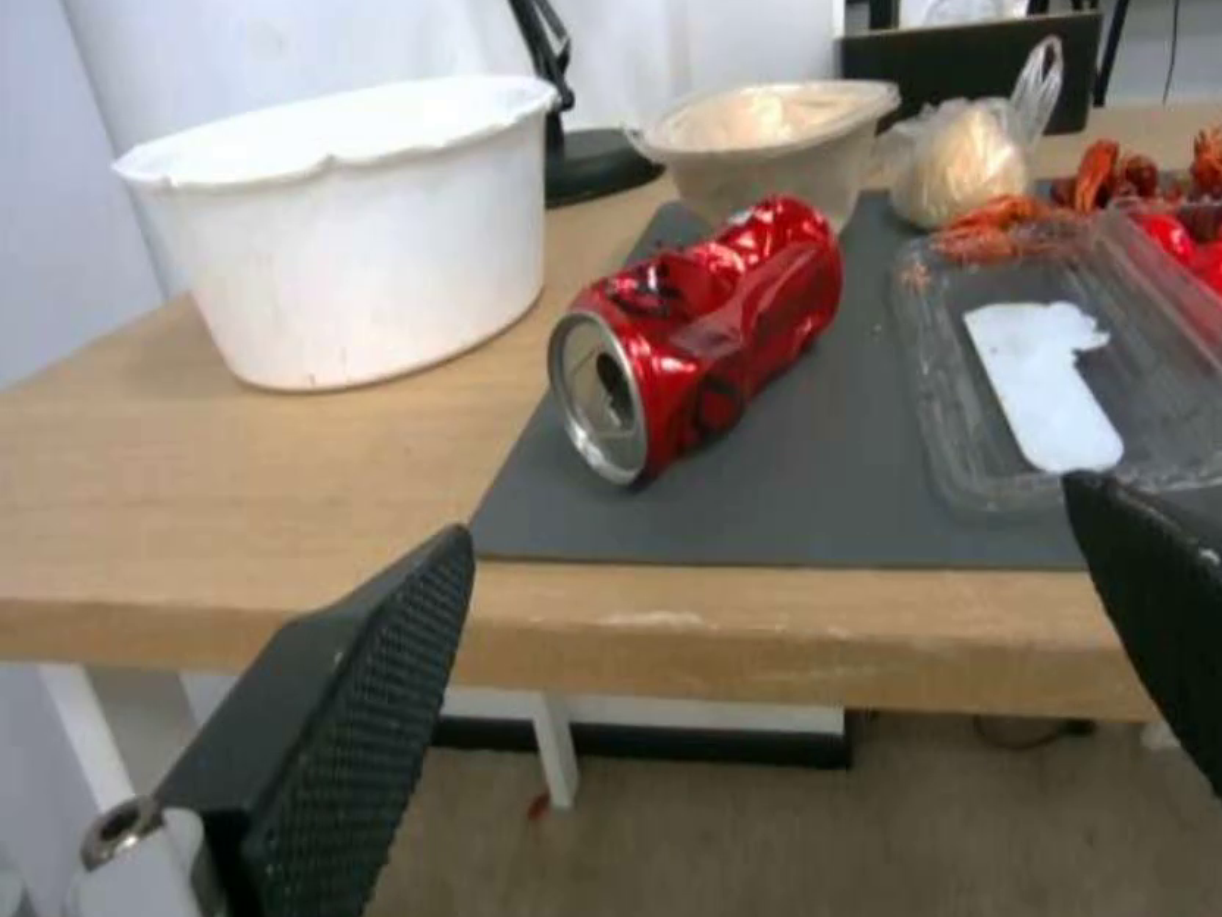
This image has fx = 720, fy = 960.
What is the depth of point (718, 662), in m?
0.233
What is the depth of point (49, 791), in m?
0.814
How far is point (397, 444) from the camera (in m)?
0.341
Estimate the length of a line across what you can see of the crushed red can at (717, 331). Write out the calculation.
True span ≈ 14.0 cm
Opposite edges: (561, 410), (842, 269)
Span in the image = √((842 - 561)² + (410 - 269)²) = 314 px
